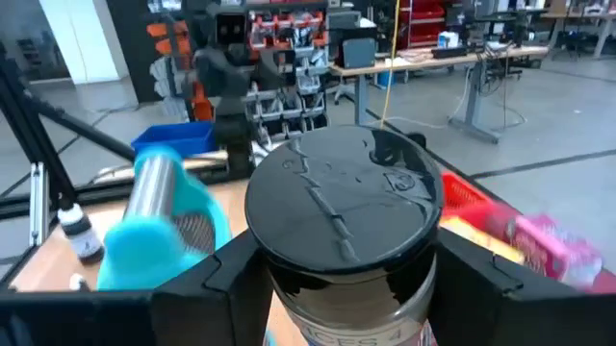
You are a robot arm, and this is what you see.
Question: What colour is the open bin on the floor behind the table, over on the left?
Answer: The bin is blue.

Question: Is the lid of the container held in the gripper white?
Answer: No, the lid of the held container is black.

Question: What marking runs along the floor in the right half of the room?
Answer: A dark straight line

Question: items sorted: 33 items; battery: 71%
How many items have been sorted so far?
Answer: 33 items

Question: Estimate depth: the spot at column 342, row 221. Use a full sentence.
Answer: The spot at column 342, row 221 has a depth from the camera of 6.5 cm.

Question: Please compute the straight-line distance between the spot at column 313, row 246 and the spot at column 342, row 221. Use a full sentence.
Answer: The Euclidean distance from the spot at column 313, row 246 to the spot at column 342, row 221 measures 0.8 cm.

